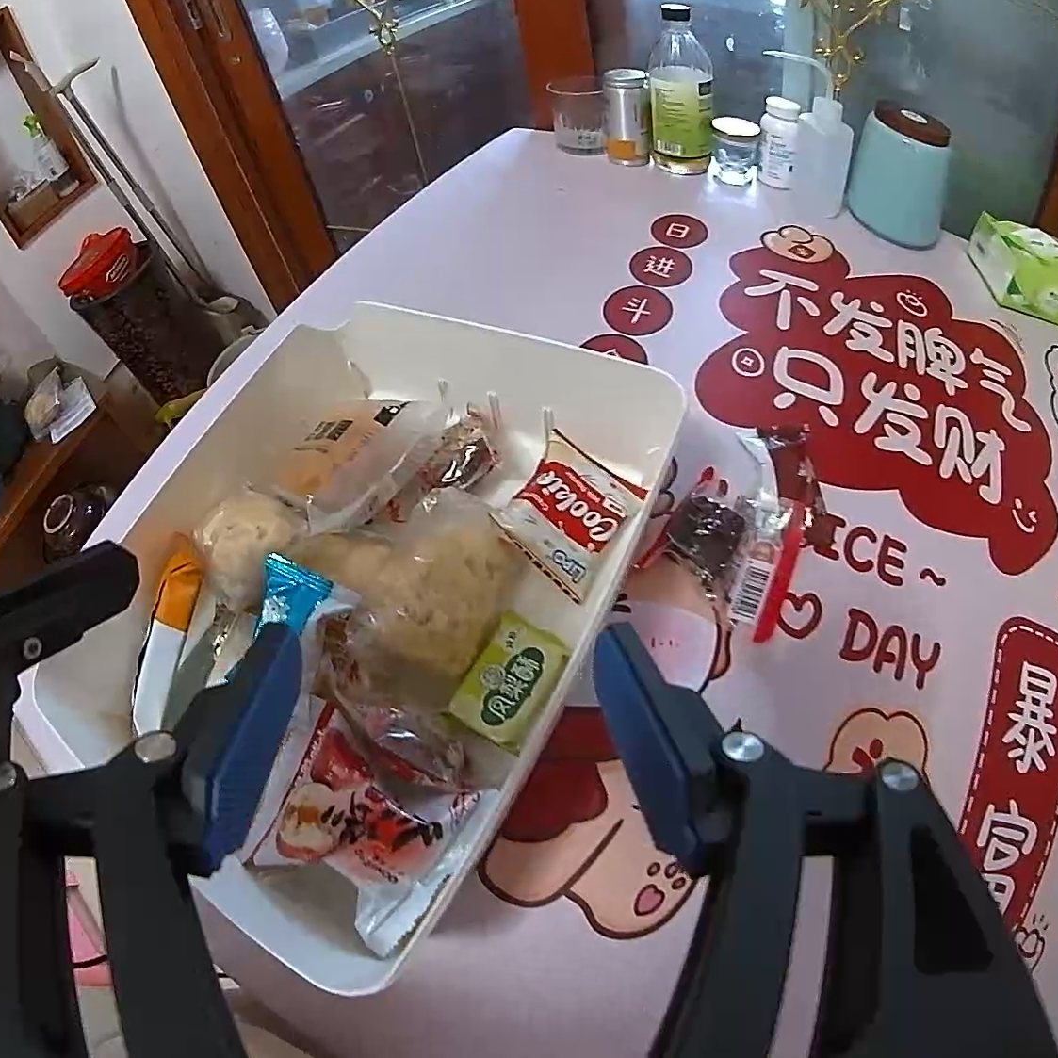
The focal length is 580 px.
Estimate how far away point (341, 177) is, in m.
1.02
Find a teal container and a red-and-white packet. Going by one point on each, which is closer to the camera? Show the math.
Teal container: pixel (897, 187), depth ~ 38.2 cm
Red-and-white packet: pixel (577, 502), depth ~ 31.4 cm
Depths: 31.4 < 38.2
Closer: red-and-white packet
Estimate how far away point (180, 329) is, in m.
1.29
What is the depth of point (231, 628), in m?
0.29
